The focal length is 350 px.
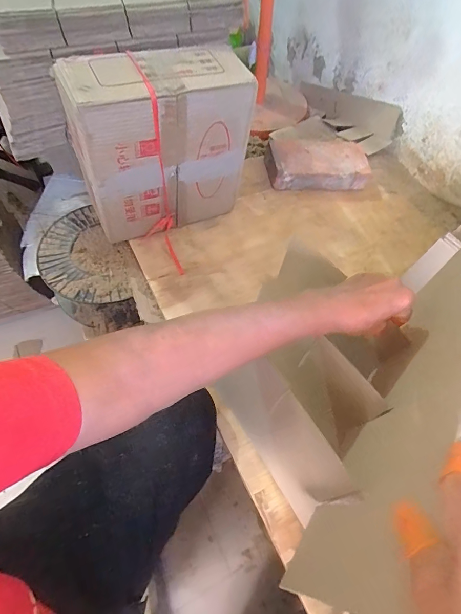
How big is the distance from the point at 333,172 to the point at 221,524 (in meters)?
0.817

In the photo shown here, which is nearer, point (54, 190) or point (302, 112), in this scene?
point (54, 190)

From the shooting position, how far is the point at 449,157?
2.603ft

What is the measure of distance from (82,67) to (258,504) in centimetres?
67.2

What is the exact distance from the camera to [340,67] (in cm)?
95.1

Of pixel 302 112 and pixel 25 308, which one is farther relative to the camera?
pixel 302 112

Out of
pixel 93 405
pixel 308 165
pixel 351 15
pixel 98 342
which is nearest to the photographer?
pixel 93 405

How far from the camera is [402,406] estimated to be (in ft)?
1.151

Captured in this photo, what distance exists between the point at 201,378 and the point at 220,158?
1.480 feet

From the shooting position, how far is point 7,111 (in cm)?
52.7

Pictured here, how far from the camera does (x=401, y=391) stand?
0.368 metres

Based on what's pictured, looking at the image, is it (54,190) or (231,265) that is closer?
(231,265)

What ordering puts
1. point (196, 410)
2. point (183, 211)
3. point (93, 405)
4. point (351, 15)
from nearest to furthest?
point (93, 405)
point (196, 410)
point (183, 211)
point (351, 15)

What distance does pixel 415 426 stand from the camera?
1.012 ft

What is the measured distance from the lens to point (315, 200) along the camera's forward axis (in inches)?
31.84

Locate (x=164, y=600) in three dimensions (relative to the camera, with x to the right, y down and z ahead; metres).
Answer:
(-0.127, 0.570, 0.670)

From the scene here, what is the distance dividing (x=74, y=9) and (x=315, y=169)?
516 mm

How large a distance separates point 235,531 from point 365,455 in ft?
1.677

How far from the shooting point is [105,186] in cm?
55.8

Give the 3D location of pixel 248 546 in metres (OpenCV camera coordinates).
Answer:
(0.038, 0.501, 0.722)

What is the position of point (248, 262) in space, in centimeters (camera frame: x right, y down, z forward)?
(3.7, -9.1, 70.3)

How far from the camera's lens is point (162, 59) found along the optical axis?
52.9cm

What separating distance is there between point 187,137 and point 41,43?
0.768 feet
